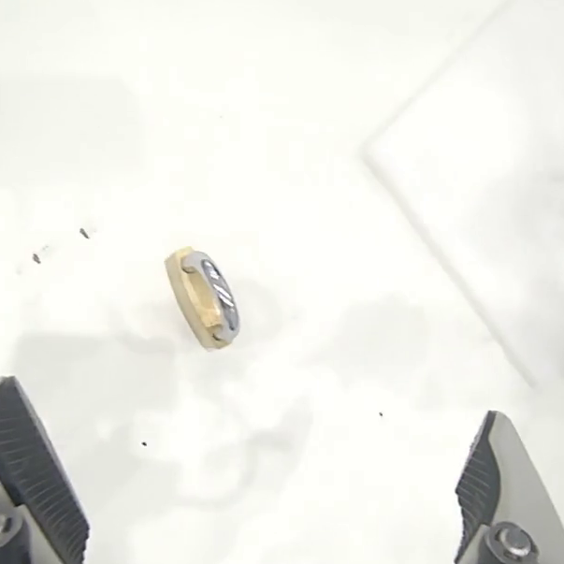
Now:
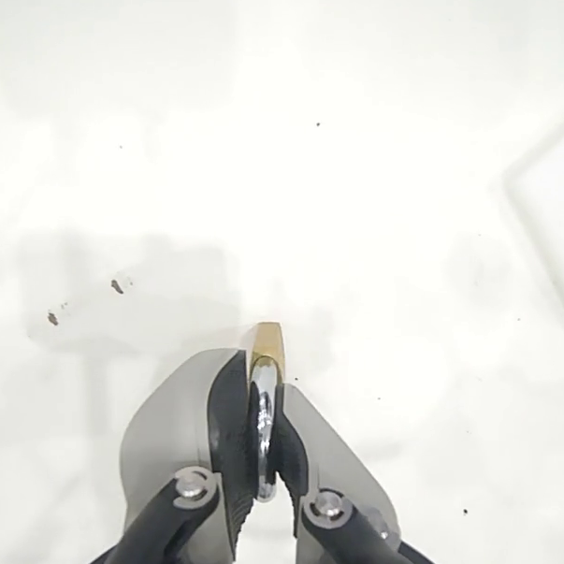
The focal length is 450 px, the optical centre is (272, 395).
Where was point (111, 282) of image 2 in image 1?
[78, 232]
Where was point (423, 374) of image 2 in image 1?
[324, 298]
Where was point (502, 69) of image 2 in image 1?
[344, 75]
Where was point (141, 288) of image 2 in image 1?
[100, 235]
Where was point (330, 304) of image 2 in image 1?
[244, 244]
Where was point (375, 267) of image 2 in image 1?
[274, 216]
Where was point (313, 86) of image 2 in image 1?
[212, 91]
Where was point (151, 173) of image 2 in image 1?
[102, 152]
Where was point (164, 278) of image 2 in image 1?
[116, 227]
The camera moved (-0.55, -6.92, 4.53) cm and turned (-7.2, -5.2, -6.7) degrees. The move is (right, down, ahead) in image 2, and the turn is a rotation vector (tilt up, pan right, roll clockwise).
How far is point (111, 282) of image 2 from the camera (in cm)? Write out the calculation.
In image 1: (78, 232)
Lens distortion: small
With the camera's turn undone = (78, 232) rotated by (7.2, 5.2, 6.7) degrees = (139, 151)
Parallax in y = 151 - 282 = -131 px
Pixels from centre = 151 - 395 = -244 px
Depth = (focal length * move down - pixels from centre * move ahead) / parallax = (450 * (-6.92) - (-244) * 4.53) / (-131) = (-3114 - (-1105.32)) / (-131) = -2008.68 / (-131) = 15.3 cm
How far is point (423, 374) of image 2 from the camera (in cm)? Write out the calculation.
In image 1: (324, 298)
Lens distortion: small
With the camera's turn undone = (324, 298) rotated by (7.2, 5.2, 6.7) degrees = (384, 244)
Parallax in y = 244 - 374 = -130 px
Pixels from centre = 244 - 395 = -151 px
Depth = (focal length * move down - pixels from centre * move ahead) / parallax = (450 * (-6.92) - (-151) * 4.53) / (-130) = (-3114 - (-684.03)) / (-130) = -2429.97 / (-130) = 18.7 cm
